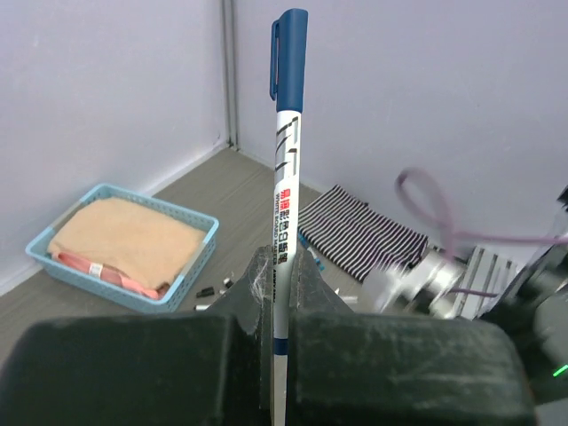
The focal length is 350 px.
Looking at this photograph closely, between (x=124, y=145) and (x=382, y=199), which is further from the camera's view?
(x=382, y=199)

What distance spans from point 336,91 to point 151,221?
1.598 feet

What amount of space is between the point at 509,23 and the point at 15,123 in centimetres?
81.1

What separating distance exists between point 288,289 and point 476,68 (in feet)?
2.074

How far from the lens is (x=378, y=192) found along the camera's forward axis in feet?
2.827

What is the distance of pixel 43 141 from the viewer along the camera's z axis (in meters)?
0.620

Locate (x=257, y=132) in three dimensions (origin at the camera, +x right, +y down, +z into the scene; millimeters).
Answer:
(-75, -233, 993)

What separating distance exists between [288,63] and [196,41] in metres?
0.779

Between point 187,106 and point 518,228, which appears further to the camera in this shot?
point 187,106

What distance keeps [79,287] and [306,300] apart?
70.8cm

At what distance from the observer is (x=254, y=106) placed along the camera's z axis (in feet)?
3.113

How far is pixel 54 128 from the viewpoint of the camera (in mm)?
625

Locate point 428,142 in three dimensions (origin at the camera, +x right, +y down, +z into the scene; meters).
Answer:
(0.299, -0.150, 0.719)

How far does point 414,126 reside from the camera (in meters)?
0.717

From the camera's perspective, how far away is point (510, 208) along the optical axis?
69.7 cm

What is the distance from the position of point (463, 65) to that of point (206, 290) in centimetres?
62.1

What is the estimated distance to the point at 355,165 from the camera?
2.808 feet

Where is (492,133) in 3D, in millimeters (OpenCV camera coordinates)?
(385, -150, 638)

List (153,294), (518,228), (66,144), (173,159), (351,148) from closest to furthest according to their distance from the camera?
(153,294), (66,144), (518,228), (351,148), (173,159)

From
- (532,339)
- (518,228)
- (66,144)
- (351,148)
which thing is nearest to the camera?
(532,339)

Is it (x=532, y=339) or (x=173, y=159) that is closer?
(x=532, y=339)

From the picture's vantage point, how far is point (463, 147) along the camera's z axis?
0.683m

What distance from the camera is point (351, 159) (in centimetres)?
85.3
